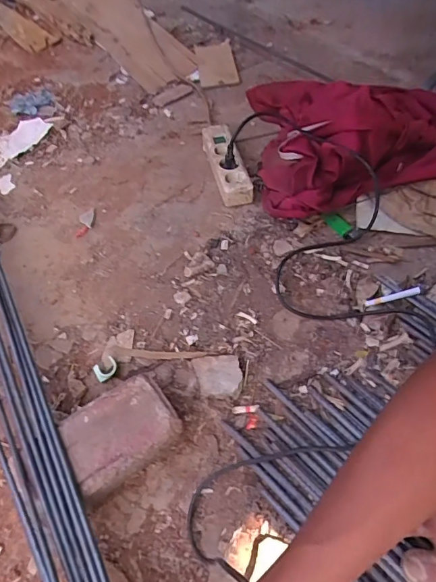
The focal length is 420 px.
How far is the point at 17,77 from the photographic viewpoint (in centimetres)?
103.7

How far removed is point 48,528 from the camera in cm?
45.1

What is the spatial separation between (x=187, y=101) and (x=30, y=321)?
0.596 metres

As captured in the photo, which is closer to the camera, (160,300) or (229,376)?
(229,376)

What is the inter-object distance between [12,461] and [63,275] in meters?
0.310

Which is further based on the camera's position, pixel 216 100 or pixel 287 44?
pixel 287 44

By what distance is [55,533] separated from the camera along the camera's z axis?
44.7 cm

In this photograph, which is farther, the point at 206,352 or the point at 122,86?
the point at 122,86

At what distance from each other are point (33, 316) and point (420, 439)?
581mm

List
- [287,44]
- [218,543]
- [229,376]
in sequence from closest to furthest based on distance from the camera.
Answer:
[218,543] < [229,376] < [287,44]

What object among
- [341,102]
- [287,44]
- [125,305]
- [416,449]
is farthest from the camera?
[287,44]

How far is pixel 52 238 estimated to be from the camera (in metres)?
0.752

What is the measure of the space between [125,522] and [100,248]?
1.418 feet

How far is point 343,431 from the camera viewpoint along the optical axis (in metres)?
0.540

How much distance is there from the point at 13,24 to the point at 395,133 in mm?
1075

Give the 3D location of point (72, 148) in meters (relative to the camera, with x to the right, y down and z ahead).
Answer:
(-0.313, -0.307, 0.903)

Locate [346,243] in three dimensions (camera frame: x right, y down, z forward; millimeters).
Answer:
(217, -80, 708)

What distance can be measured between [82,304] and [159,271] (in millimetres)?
135

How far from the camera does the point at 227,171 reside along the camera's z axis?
0.768 m

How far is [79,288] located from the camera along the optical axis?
2.271 feet

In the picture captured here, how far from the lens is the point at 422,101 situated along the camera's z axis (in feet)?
2.559

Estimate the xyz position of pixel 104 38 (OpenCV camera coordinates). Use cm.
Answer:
(-29.6, -66.1, 109.6)

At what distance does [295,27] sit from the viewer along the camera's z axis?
1.060 metres
